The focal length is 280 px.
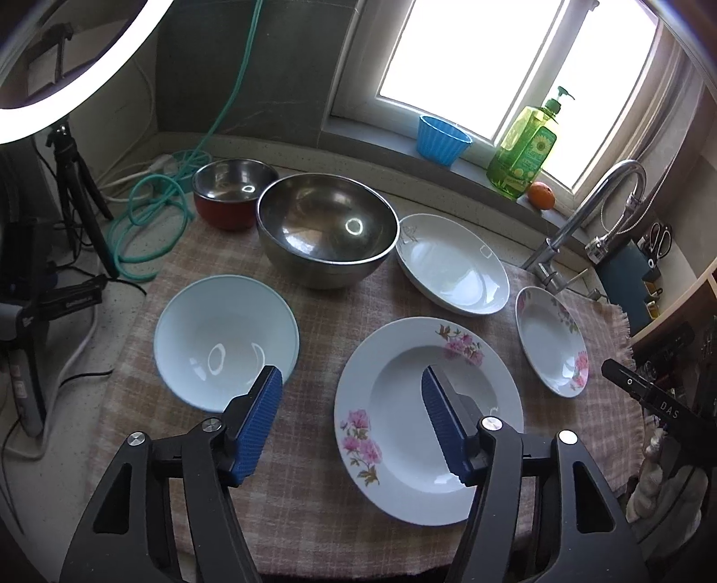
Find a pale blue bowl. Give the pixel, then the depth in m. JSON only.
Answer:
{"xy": [226, 341], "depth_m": 0.218}

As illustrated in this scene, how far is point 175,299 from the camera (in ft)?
0.60

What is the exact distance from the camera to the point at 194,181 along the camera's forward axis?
0.27 metres

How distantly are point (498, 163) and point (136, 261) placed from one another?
0.67 meters

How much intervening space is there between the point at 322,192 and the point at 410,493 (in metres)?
0.32

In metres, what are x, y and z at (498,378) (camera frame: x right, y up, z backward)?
(0.156, -0.086, -0.260)

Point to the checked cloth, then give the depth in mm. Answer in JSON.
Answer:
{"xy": [314, 314], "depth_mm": 274}

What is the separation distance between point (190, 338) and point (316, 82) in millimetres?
422

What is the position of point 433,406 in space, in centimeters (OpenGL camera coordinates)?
(3.1, -4.2, -9.8)

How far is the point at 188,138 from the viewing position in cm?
40.9

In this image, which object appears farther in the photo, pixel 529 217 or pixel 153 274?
pixel 529 217

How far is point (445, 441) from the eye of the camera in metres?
0.08

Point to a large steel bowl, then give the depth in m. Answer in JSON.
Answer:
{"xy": [327, 229], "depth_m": 0.297}

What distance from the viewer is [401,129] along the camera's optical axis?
0.51m

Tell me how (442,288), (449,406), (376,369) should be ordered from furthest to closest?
(442,288) → (376,369) → (449,406)

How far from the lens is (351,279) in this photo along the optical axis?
9.88 inches

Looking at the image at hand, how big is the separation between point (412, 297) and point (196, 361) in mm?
241

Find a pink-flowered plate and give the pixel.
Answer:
(424,421)

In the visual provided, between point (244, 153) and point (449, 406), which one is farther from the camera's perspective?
point (244, 153)

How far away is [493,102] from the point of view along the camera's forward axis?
0.44 meters

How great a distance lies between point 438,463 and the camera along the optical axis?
0.693 feet
